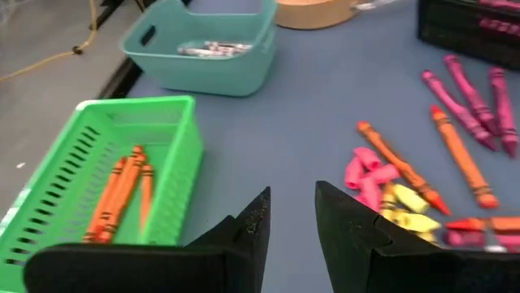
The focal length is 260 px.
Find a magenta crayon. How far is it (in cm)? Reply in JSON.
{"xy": [479, 133], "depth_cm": 19.9}
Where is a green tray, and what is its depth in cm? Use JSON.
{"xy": [110, 125], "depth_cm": 24.8}
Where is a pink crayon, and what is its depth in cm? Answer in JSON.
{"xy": [481, 110], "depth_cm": 20.9}
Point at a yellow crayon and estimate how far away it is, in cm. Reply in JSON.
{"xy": [407, 195], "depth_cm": 18.4}
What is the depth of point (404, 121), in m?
0.224
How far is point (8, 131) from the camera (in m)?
1.658
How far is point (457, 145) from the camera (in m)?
0.196
